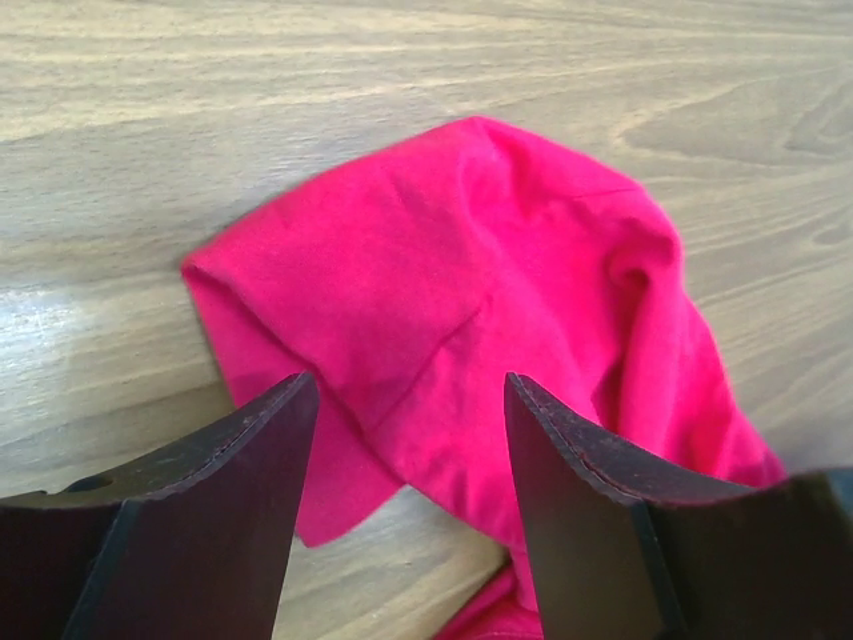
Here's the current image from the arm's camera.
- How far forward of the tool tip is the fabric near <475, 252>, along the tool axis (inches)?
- 1.6 in
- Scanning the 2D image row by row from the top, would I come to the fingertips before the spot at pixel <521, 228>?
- no
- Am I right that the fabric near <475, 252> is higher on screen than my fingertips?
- yes
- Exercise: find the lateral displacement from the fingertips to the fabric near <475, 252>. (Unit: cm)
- 2.0 cm to the right
